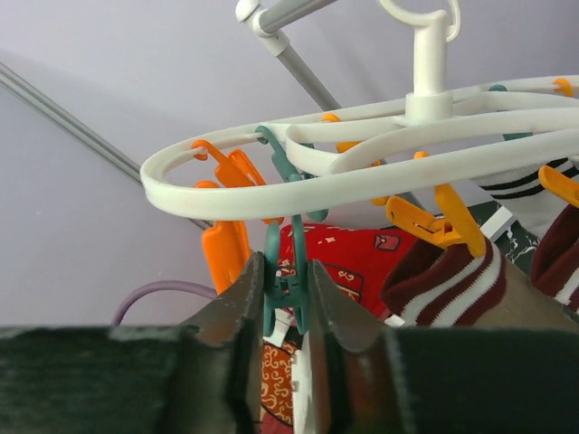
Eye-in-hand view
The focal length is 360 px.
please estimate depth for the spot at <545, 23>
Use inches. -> 17.5in
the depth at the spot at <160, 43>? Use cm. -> 61.7cm
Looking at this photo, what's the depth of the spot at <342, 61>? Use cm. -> 55.3cm
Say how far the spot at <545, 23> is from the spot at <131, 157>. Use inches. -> 34.5in
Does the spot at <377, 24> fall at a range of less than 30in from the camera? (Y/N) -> Y
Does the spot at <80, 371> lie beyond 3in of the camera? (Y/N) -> N
